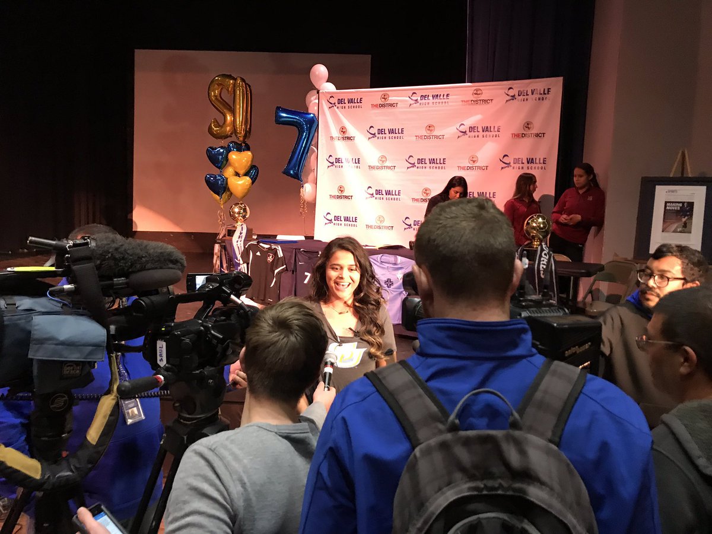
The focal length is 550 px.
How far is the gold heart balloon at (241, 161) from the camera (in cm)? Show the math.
Edges: (227, 163), (251, 163)
Physical size ≈ 24.9 cm
Size in the image = 251 - 227 = 24 px
Distance from the camera = focal length * physical size / size in the image = 550 * 24.9 / 24 = 570.6 cm
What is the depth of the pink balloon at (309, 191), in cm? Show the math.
Edges: (308, 182), (308, 203)
Physical size ≈ 21.1 cm
Size in the image = 203 - 182 = 21 px
Distance from the camera = focal length * physical size / size in the image = 550 * 21.1 / 21 = 552.6 cm
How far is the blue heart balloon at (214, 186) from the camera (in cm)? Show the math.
Edges: (218, 173), (218, 196)
Physical size ≈ 24.0 cm
Size in the image = 196 - 173 = 23 px
Distance from the camera = focal length * physical size / size in the image = 550 * 24.0 / 23 = 573.9 cm
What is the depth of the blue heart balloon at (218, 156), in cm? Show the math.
Edges: (220, 146), (220, 170)
Physical size ≈ 24.6 cm
Size in the image = 170 - 146 = 24 px
Distance from the camera = focal length * physical size / size in the image = 550 * 24.6 / 24 = 563.8 cm
